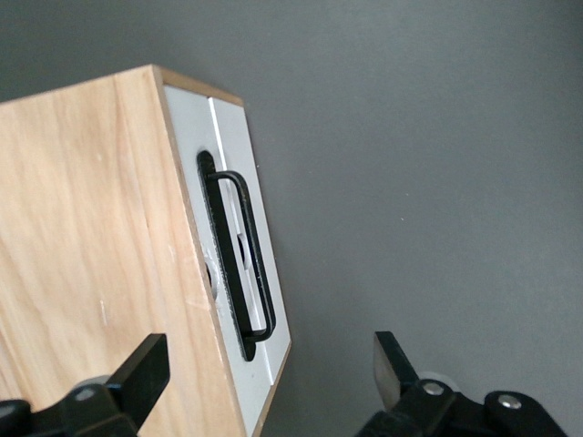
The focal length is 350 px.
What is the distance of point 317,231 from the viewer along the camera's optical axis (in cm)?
47.5

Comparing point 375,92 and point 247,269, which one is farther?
point 375,92

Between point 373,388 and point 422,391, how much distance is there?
0.451 metres

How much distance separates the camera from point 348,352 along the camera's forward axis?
0.502m

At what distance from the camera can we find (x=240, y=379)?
324mm

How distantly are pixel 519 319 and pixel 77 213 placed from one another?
1.677ft

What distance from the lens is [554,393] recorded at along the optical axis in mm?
459

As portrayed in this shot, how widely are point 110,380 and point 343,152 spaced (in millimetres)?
381

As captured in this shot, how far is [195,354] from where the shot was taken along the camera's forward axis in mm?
295

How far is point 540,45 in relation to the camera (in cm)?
38.6

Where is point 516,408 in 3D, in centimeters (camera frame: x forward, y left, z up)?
(9.3, -5.9, -4.9)

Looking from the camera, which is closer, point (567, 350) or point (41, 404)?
point (41, 404)

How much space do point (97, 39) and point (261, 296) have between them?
425mm

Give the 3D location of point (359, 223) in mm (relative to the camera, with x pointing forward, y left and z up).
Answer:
(462, -85, -1)

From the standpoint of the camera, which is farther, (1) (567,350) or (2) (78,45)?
(2) (78,45)

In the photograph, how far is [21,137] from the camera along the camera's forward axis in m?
0.284

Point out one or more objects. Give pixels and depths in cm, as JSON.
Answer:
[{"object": "cabinet", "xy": [91, 255], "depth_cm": 29.5}]

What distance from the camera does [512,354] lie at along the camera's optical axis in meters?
0.460
